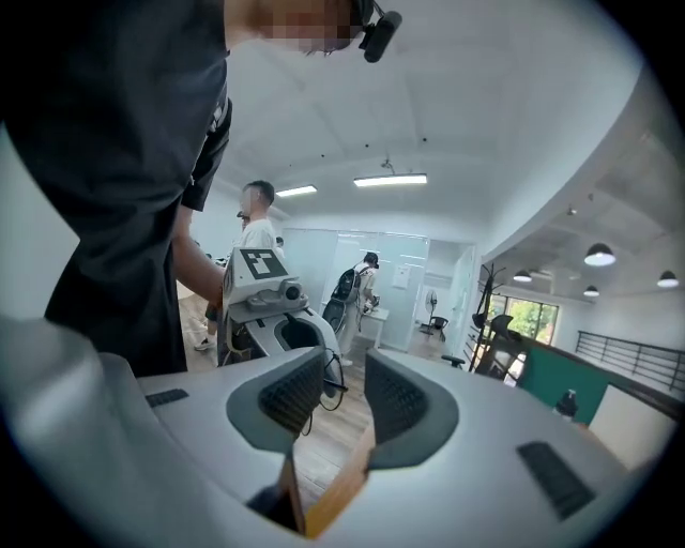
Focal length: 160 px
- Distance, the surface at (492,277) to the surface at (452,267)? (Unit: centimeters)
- 209.0 cm
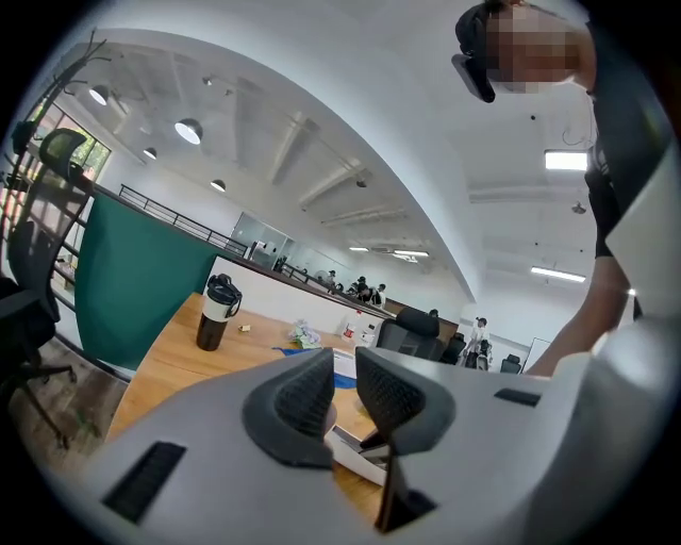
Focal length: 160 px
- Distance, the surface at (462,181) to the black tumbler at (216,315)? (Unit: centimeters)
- 318.6 cm
